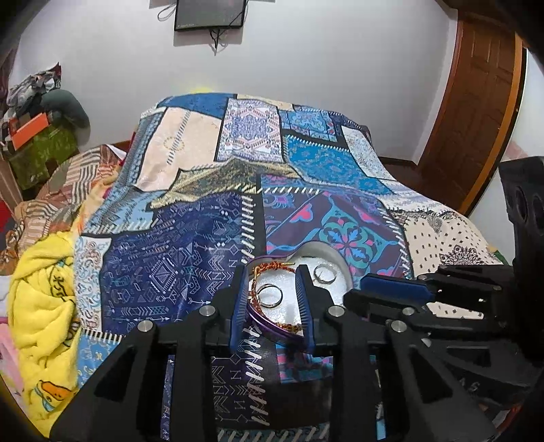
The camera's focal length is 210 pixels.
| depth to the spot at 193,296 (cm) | 16.5 |
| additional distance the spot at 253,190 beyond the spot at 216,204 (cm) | 4.1 |
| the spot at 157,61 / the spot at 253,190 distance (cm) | 127.0 |
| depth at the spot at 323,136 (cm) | 60.7 |
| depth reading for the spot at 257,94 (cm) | 118.6 |
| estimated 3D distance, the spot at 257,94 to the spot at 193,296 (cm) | 134.9 |
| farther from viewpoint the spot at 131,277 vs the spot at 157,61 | spot at 157,61 |
